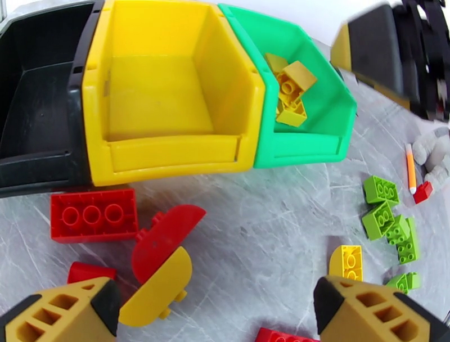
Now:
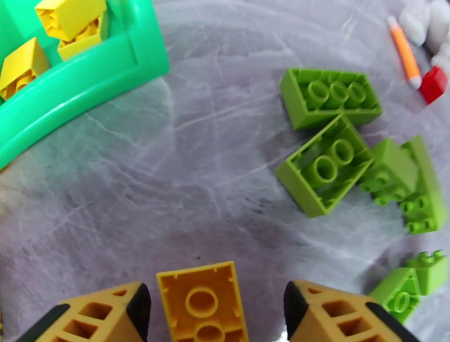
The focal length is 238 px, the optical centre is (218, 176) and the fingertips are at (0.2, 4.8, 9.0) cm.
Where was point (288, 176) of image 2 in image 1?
[369, 220]
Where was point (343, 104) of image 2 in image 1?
[386, 196]
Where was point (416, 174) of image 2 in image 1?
[409, 232]
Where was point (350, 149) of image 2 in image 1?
[388, 215]
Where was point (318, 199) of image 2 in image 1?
[380, 230]
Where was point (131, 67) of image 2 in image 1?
[334, 155]
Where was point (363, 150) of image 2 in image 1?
[391, 217]
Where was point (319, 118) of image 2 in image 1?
[379, 200]
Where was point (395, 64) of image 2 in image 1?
[404, 178]
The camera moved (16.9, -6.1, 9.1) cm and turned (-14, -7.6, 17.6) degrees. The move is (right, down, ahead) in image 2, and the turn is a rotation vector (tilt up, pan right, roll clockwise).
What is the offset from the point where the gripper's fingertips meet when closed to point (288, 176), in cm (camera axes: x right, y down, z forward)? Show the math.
In image 1: (369, 220)
Lens distortion: too large to triangulate
Depth by eye ~ 11.1 cm
Right of the camera = (x - centre x) * depth / focal length = (288 - 218) * 11.1 / 238 = 3.3 cm
Down from the camera = (y - centre y) * depth / focal length = (176 - 176) * 11.1 / 238 = 0.0 cm
Offset = (right, down, depth) - fingertips = (3.3, 0.0, 11.1) - (0.2, 4.8, 9.0) = (3.1, -4.8, 2.1) cm
Between the fingers? no
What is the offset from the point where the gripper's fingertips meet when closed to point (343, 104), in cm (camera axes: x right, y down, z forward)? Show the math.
In image 1: (386, 196)
Lens distortion: too large to triangulate
Depth by eye ~ 12.7 cm
Right of the camera ~ 7.8 cm
Down from the camera ~ -4.5 cm
Offset = (right, down, depth) - fingertips = (7.8, -4.5, 12.7) - (0.2, 4.8, 9.0) = (7.6, -9.3, 3.7) cm
Between the fingers? no
